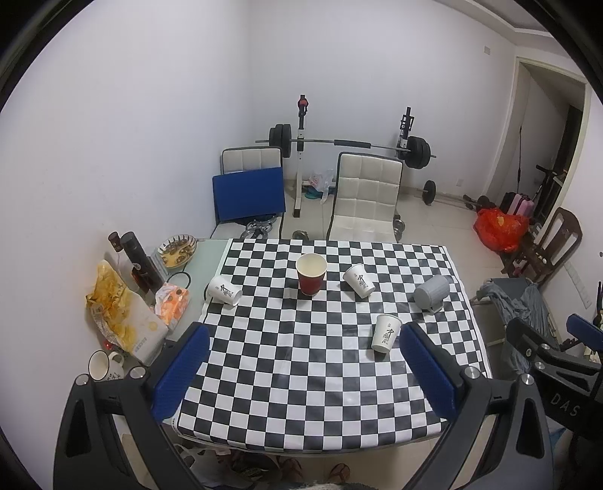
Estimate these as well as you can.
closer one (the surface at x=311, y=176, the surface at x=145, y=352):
the surface at x=145, y=352
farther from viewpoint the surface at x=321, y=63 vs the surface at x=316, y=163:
the surface at x=316, y=163
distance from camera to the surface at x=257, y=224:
1.42m
